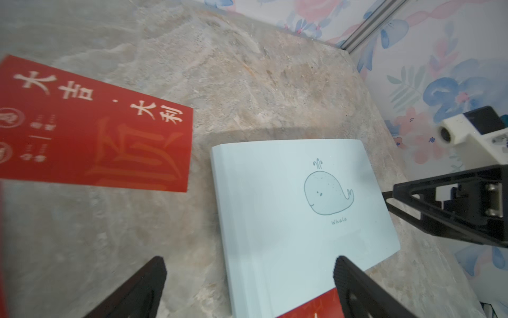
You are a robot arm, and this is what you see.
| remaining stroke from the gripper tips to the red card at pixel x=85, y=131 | 76 millimeters |
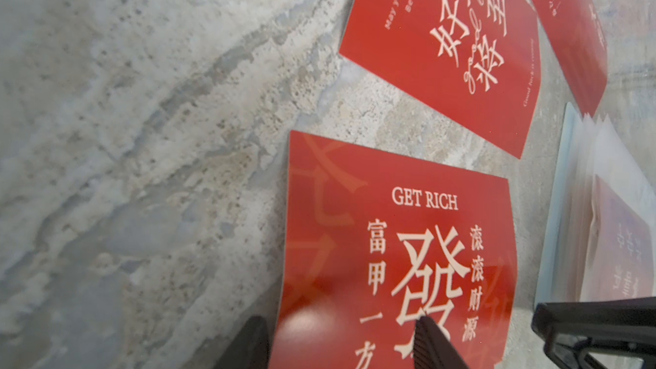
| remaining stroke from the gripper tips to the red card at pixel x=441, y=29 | 88 millimeters |
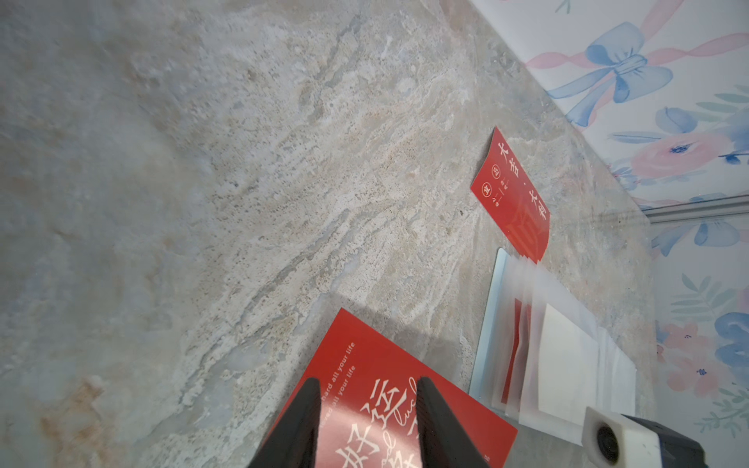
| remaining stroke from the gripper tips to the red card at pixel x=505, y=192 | 211 millimeters |
